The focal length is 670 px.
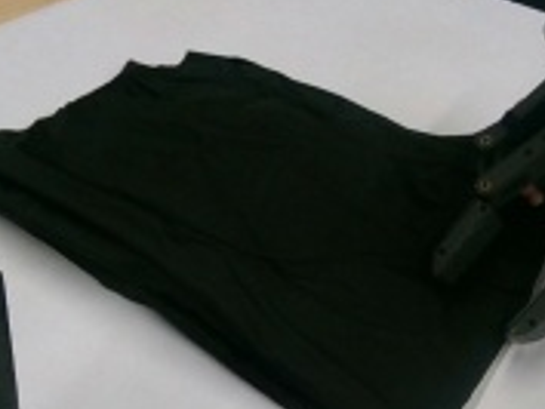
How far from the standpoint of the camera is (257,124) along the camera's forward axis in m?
0.38

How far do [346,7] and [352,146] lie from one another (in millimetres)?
228

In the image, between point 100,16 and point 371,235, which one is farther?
point 100,16

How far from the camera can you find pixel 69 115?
0.38 m

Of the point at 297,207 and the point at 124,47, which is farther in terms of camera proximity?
the point at 124,47

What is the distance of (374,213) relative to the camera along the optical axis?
337 mm

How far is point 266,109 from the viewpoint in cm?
39.6

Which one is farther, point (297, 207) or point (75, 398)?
point (297, 207)

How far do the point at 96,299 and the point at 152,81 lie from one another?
6.47 inches

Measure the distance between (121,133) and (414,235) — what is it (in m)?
0.17

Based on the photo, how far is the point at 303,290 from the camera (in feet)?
0.96

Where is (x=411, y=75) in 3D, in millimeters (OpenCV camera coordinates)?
(100, -92, 486)

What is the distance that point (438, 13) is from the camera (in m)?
0.57

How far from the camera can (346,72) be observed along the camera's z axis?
1.580 feet

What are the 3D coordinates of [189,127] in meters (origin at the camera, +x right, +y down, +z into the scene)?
(-0.046, -0.042, 0.376)

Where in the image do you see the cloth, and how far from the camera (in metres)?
[272,219], 0.326 metres

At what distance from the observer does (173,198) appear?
0.33 meters

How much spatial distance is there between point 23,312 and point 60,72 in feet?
0.67
